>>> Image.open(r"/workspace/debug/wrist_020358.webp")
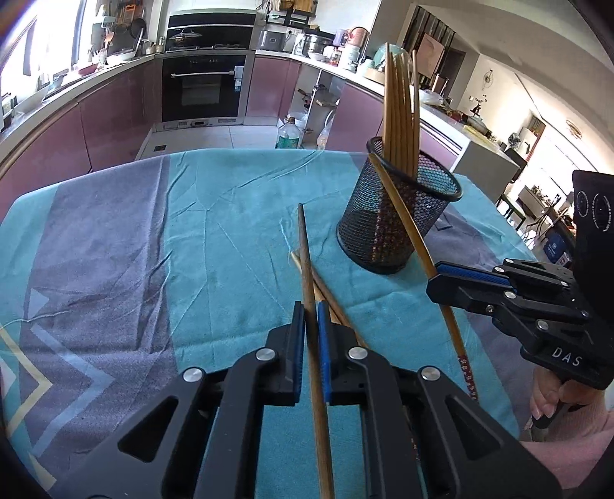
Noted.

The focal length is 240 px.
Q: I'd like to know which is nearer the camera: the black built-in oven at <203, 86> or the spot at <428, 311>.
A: the spot at <428, 311>
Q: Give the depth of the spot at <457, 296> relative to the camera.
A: 10.0cm
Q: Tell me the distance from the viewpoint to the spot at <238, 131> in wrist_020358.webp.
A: 179.6cm
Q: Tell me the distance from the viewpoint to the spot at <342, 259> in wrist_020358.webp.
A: 19.4cm
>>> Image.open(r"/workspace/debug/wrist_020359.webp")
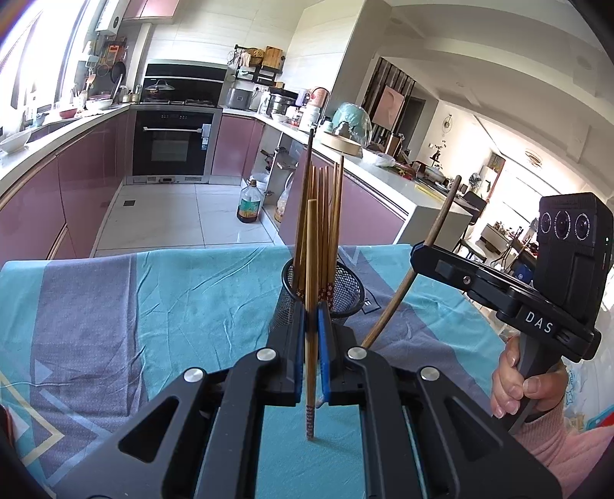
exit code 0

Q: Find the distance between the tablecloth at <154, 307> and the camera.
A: 21.8cm
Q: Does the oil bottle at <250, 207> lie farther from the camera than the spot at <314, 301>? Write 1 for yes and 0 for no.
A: 1
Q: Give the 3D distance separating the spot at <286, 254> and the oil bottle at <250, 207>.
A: 138.4cm
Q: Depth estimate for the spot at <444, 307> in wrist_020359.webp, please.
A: 38.7cm
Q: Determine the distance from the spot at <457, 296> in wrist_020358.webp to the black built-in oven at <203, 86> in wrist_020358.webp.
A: 215.2cm
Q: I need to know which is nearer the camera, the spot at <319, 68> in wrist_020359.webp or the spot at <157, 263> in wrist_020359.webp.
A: the spot at <157, 263> in wrist_020359.webp
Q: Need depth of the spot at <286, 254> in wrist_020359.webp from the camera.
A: 37.0cm
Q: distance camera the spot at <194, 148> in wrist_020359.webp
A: 177.2cm
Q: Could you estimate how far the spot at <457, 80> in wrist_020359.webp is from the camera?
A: 216.4cm
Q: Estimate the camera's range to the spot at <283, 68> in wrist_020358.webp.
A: 157.7cm
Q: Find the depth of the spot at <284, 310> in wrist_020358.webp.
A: 15.2cm
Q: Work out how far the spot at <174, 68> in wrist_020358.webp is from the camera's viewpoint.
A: 122.9cm
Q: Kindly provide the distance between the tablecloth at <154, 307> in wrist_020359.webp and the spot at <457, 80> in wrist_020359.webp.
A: 380.1cm
